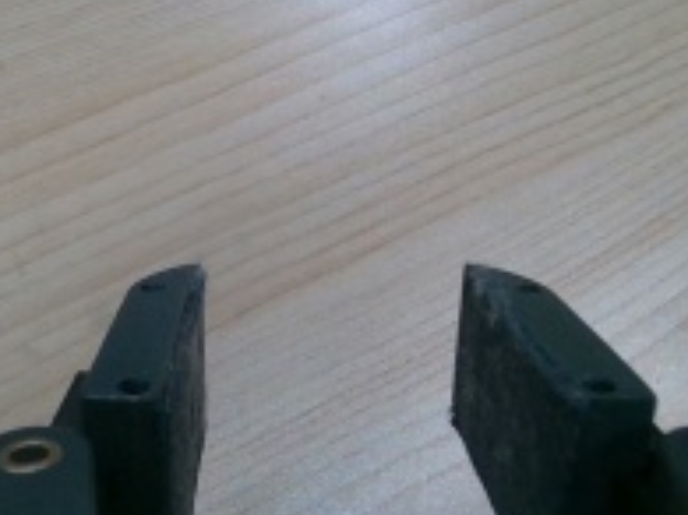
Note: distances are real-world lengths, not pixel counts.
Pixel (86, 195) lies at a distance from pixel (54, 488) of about 5.0 inches.
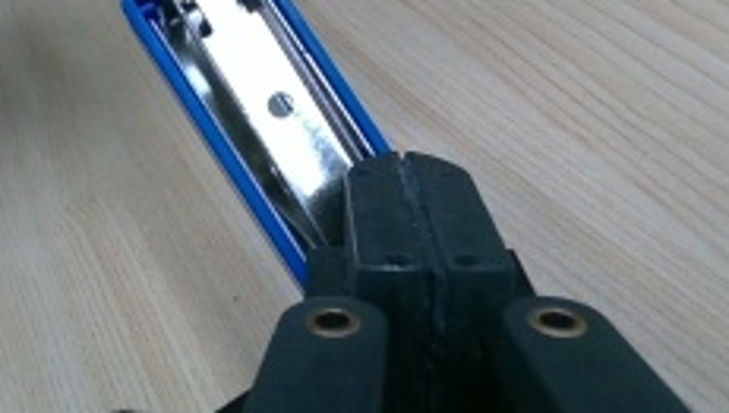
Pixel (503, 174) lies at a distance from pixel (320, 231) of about 3.8 inches.
